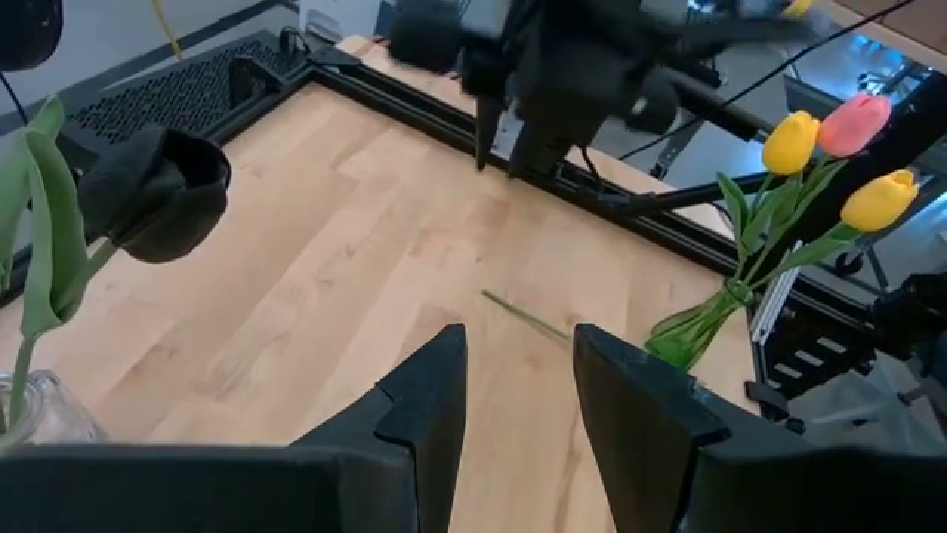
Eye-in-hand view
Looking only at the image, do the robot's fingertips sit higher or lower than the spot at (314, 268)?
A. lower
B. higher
A
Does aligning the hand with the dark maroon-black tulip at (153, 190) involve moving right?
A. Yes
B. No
B
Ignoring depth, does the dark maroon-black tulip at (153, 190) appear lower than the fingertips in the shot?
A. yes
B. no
B
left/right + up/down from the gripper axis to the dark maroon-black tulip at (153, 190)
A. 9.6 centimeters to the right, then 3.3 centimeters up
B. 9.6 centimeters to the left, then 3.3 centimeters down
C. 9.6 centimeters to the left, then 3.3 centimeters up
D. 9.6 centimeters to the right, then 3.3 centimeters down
C
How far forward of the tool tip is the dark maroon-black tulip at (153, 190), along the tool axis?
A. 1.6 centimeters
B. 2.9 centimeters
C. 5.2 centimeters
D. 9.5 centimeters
B
